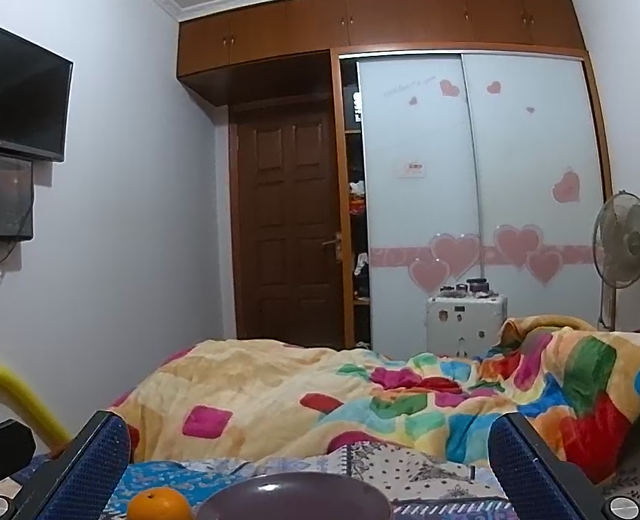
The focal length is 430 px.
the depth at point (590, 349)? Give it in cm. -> 70.4 cm.
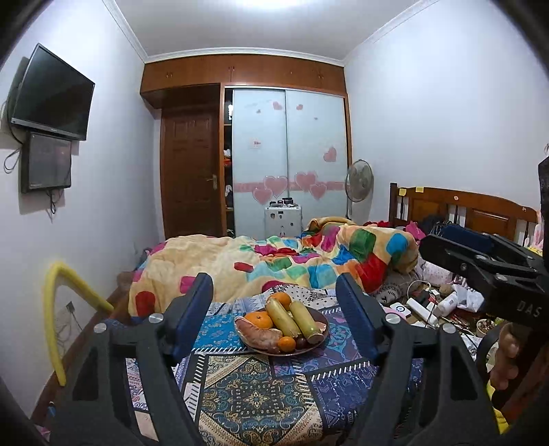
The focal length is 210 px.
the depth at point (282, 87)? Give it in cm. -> 211.0 cm.
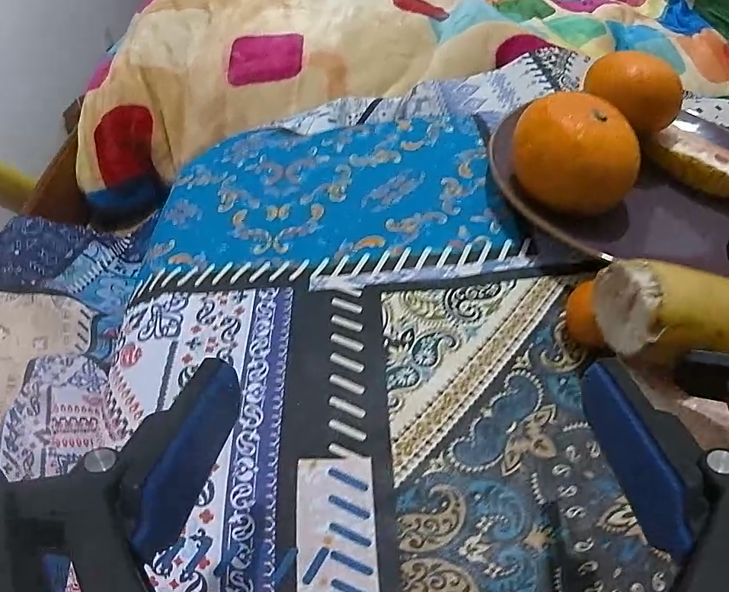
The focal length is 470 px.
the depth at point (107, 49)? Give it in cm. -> 159.3 cm.
